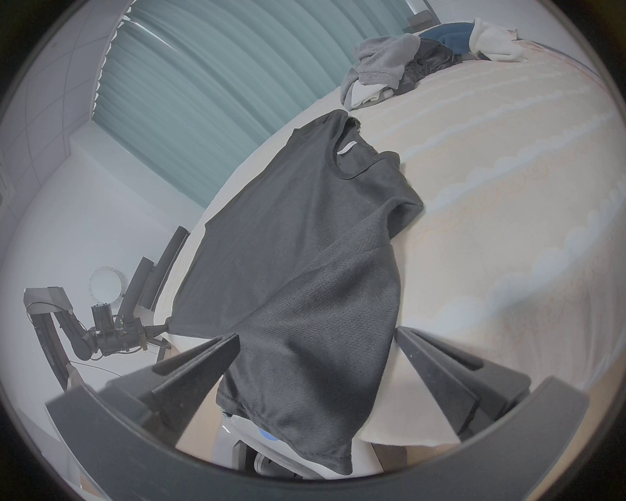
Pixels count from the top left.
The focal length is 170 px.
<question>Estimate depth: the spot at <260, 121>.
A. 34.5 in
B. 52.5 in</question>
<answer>B</answer>
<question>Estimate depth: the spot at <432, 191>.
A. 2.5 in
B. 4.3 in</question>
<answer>B</answer>
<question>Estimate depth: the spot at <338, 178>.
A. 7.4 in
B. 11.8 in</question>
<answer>A</answer>
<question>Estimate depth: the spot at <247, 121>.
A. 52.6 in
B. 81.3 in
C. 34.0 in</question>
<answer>A</answer>
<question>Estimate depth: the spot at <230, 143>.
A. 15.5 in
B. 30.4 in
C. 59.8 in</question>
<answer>C</answer>
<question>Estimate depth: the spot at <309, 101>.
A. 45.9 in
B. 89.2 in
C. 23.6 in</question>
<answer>A</answer>
